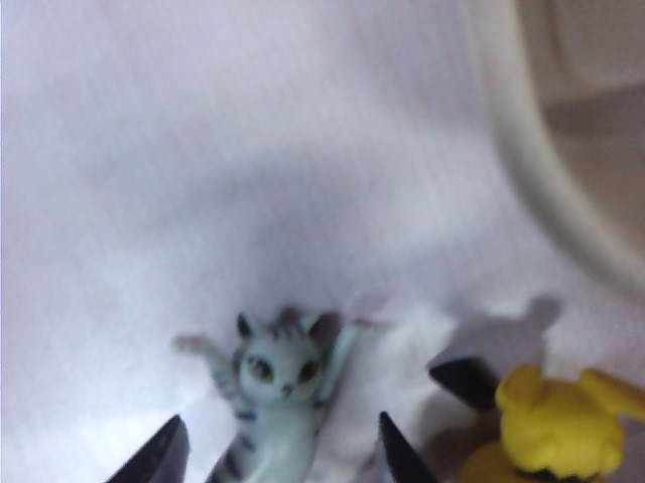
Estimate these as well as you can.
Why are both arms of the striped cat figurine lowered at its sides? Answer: The arms of the striped cat figurine are not lowered; both are raised.
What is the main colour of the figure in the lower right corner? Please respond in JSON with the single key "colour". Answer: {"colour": "yellow"}
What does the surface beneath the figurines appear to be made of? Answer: The surface appears to be made of fabric.
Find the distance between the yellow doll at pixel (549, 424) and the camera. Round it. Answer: about 9 centimetres
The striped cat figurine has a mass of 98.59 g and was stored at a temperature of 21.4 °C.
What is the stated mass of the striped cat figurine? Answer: The stated mass of the striped cat figurine is 98.59 g.
